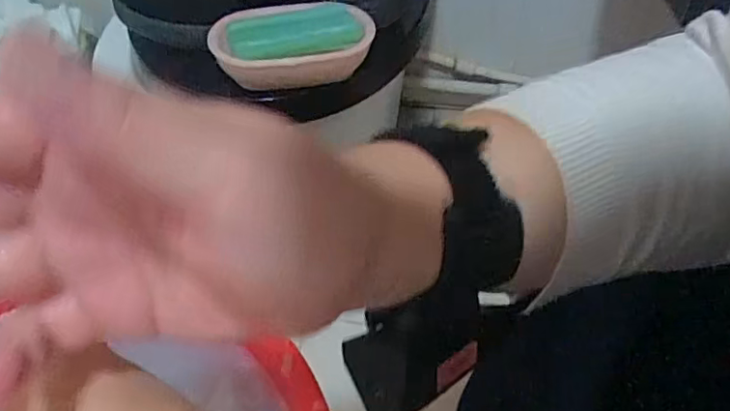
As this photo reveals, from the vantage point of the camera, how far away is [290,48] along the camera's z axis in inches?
19.70

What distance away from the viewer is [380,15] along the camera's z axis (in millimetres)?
584

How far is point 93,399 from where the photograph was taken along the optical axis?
19.4 centimetres

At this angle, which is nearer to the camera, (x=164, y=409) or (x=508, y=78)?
(x=164, y=409)

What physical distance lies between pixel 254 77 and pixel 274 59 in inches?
1.03

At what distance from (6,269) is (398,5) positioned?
514 mm

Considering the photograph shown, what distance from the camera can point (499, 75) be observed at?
122.9 centimetres

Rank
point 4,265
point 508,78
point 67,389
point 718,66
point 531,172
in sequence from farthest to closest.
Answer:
point 508,78, point 718,66, point 531,172, point 67,389, point 4,265

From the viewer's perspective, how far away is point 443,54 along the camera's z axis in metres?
1.207

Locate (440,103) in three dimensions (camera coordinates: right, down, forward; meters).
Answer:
(0.163, -0.221, 1.263)

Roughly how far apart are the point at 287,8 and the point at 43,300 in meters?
0.436

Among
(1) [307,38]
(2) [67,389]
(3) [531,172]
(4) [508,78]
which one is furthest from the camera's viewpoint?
(4) [508,78]

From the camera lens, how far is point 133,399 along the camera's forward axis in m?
0.199

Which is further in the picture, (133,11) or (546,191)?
(133,11)

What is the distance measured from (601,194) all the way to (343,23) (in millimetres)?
342

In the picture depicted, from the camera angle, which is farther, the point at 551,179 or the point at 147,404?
the point at 551,179

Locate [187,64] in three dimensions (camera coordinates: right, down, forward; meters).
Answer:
(-0.173, -0.138, 0.555)

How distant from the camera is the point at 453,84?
1220mm

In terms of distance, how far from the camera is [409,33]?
595 millimetres

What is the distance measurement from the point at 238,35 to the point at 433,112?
81.1 cm

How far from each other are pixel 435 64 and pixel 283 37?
74.4 cm

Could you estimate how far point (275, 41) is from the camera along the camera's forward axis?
1.665 feet

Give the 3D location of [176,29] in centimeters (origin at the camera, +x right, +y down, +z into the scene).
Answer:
(-17.8, -16.6, 53.5)
